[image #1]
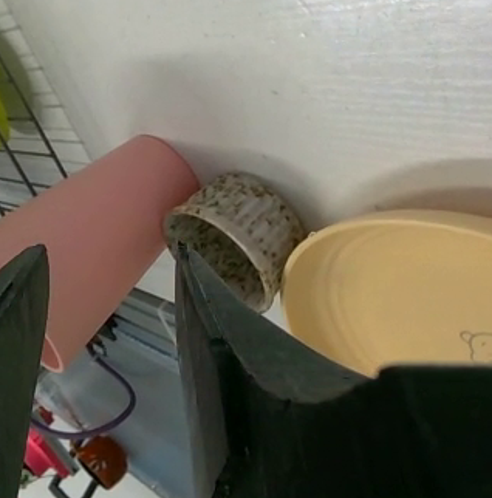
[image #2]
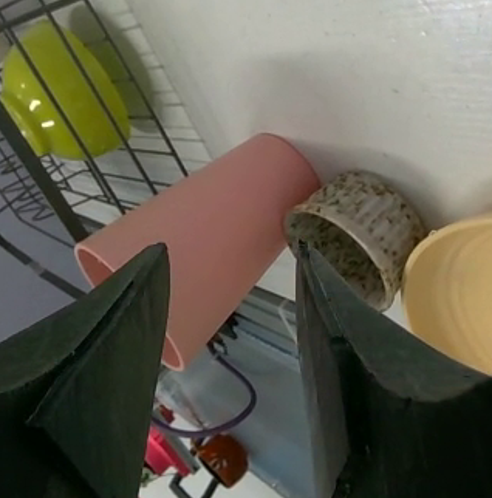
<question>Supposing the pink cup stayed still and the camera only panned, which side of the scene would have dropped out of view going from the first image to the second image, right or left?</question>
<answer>right</answer>
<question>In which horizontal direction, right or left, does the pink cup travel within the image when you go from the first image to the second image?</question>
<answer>right</answer>
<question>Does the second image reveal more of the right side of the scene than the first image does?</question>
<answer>no</answer>
